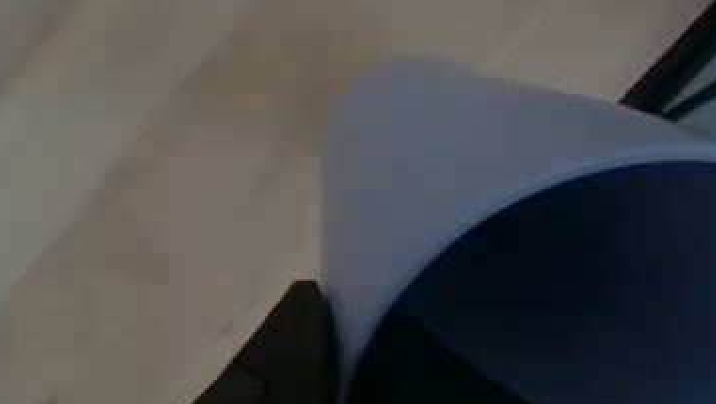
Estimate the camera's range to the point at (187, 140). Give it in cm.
I'd say 24.7 centimeters.
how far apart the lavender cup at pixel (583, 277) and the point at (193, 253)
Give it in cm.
Just about 16.5 centimeters.
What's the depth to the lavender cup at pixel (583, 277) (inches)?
The camera is 5.9 inches from the lavender cup at pixel (583, 277).
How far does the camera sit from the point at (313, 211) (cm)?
Estimated at 27.6 centimeters.
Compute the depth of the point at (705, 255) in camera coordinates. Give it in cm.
Estimated at 12.6 centimeters.
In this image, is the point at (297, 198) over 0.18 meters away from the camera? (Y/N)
Y
